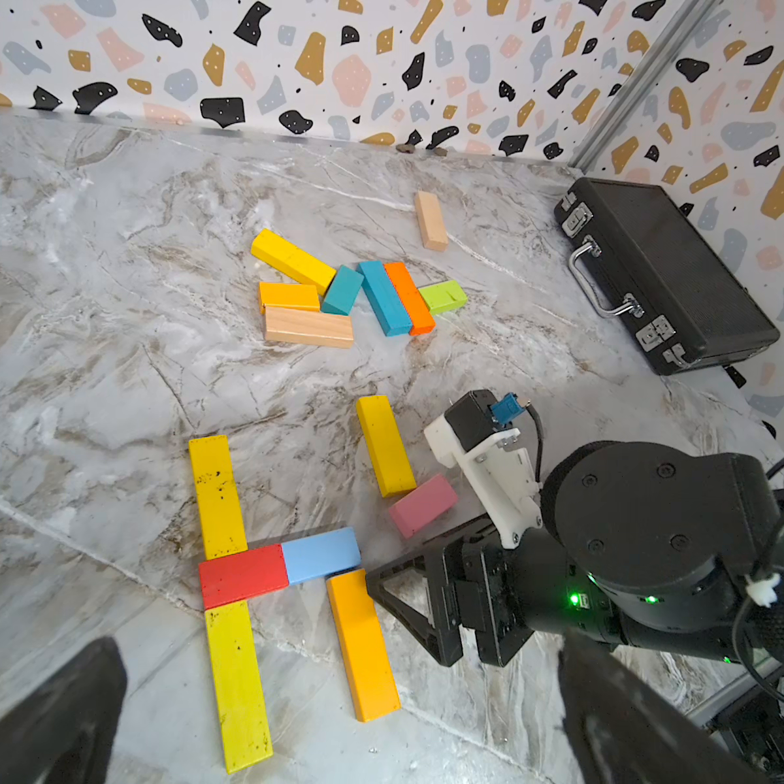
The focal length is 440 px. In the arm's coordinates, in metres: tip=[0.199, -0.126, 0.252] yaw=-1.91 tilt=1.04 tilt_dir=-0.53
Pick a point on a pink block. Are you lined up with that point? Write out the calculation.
Pink block: at (432, 499)
Where the gripper would land if lowered straight down: (230, 678)
Error right in the picture ≈ 0.157 m
Error up in the picture ≈ 0.128 m
Picture right, in the arm's axes = (cos(yaw), sin(yaw)) = (cos(-1.91), sin(-1.91)) = (-0.333, -0.943)
Picture up, in the arm's axes = (-sin(yaw), cos(yaw)) = (0.943, -0.333)
Move = error right * picture right + error up * picture up = 0.157 * (-0.333, -0.943) + 0.128 * (0.943, -0.333) = (0.068, -0.191) m
Goal = tip + move = (0.199, -0.126) + (0.068, -0.191) = (0.267, -0.317) m
Distance to move = sqrt(0.068^2 + (-0.191)^2) = 0.203 m
Lined up (within 0.02 m)? 0.203 >= 0.02, so no
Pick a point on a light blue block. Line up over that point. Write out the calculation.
Light blue block: at (327, 553)
Where the gripper would land if lowered straight down: (230, 678)
Error right in the picture ≈ 0.063 m
Error up in the picture ≈ 0.077 m
Picture right, in the arm's axes = (cos(yaw), sin(yaw)) = (cos(-1.91), sin(-1.91)) = (-0.333, -0.943)
Picture up, in the arm's axes = (-sin(yaw), cos(yaw)) = (0.943, -0.333)
Move = error right * picture right + error up * picture up = 0.063 * (-0.333, -0.943) + 0.077 * (0.943, -0.333) = (0.052, -0.085) m
Goal = tip + move = (0.199, -0.126) + (0.052, -0.085) = (0.251, -0.211) m
Distance to move = sqrt(0.052^2 + (-0.085)^2) = 0.100 m
Lined up already (within 0.02 m)? 0.100 >= 0.02, so no
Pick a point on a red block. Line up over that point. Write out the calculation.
Red block: at (244, 575)
Where the gripper would land if lowered straight down: (230, 678)
Error right in the picture ≈ 0.002 m
Error up in the picture ≈ 0.059 m
Picture right, in the arm's axes = (cos(yaw), sin(yaw)) = (cos(-1.91), sin(-1.91)) = (-0.333, -0.943)
Picture up, in the arm's axes = (-sin(yaw), cos(yaw)) = (0.943, -0.333)
Move = error right * picture right + error up * picture up = 0.002 * (-0.333, -0.943) + 0.059 * (0.943, -0.333) = (0.055, -0.022) m
Goal = tip + move = (0.199, -0.126) + (0.055, -0.022) = (0.254, -0.148) m
Distance to move = sqrt(0.055^2 + (-0.022)^2) = 0.059 m
Lined up already (within 0.02 m)? 0.059 >= 0.02, so no
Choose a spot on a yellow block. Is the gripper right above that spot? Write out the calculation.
Yellow block: at (388, 455)
Where the gripper would land if lowered straight down: (230, 678)
Error right in the picture ≈ 0.119 m
Error up in the picture ≈ 0.163 m
Picture right, in the arm's axes = (cos(yaw), sin(yaw)) = (cos(-1.91), sin(-1.91)) = (-0.333, -0.943)
Picture up, in the arm's axes = (-sin(yaw), cos(yaw)) = (0.943, -0.333)
Move = error right * picture right + error up * picture up = 0.119 * (-0.333, -0.943) + 0.163 * (0.943, -0.333) = (0.114, -0.166) m
Goal = tip + move = (0.199, -0.126) + (0.114, -0.166) = (0.313, -0.292) m
Distance to move = sqrt(0.114^2 + (-0.166)^2) = 0.201 m
Lined up (within 0.02 m)? 0.201 >= 0.02, so no
